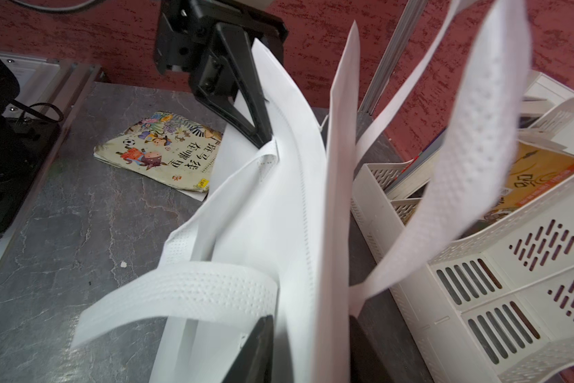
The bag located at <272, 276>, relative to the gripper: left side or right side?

left

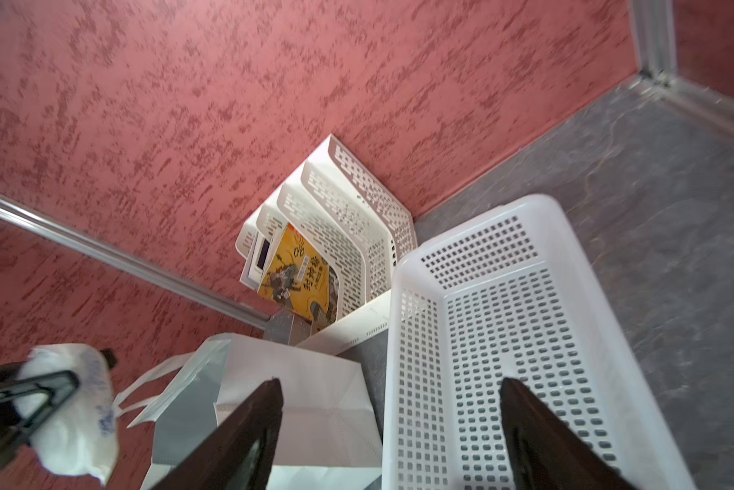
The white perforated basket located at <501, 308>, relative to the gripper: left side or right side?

right

